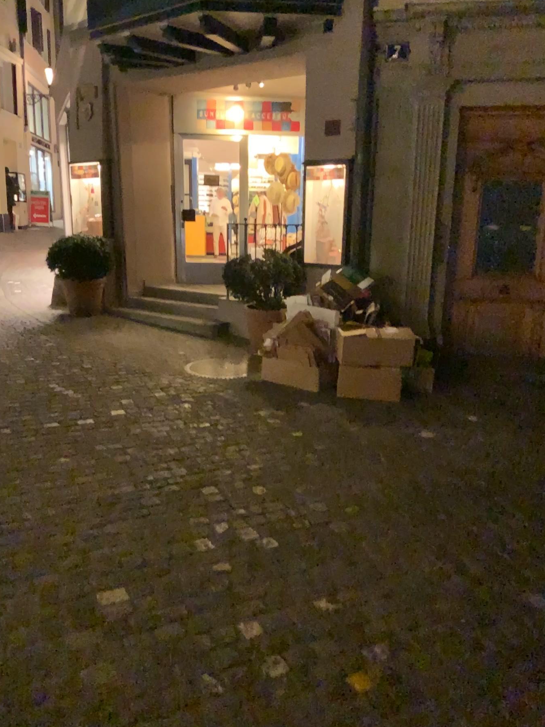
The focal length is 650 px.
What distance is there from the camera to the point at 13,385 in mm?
4959

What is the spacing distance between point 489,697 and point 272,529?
4.15ft

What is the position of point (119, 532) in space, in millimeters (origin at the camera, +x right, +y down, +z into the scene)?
(-686, 761, 2907)

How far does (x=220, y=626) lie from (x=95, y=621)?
44 centimetres

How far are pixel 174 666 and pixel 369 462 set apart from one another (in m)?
2.12

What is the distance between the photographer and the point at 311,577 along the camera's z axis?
8.55 feet

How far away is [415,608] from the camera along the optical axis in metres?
2.44

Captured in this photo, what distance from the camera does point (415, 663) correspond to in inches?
83.3

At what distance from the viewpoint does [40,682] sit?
1958 mm

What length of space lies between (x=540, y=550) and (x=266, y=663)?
61.0 inches

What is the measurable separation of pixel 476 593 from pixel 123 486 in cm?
181

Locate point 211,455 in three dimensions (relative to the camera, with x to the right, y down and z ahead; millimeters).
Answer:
(-366, 556, 3866)

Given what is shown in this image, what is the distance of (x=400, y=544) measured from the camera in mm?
2942

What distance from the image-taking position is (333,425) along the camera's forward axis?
4.58 metres

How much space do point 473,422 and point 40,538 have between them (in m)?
3.11

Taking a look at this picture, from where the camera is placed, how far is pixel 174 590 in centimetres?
248

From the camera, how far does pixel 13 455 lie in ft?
12.1

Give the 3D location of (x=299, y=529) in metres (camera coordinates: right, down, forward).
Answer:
(0.13, 0.78, 3.03)
